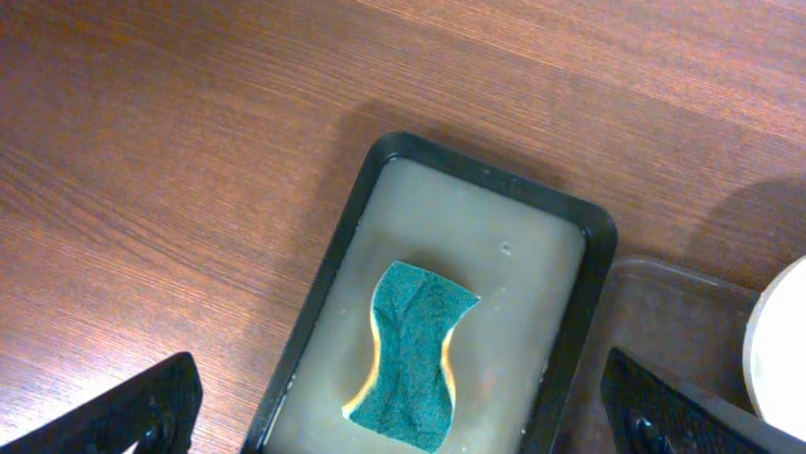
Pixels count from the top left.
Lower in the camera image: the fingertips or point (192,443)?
point (192,443)
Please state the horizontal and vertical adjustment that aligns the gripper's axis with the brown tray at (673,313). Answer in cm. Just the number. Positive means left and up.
[-21.0, -12.6]
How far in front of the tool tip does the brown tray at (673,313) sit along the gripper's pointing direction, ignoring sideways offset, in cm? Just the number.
18.3
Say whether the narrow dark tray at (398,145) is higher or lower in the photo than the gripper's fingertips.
higher
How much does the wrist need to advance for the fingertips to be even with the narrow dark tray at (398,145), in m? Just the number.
0.242
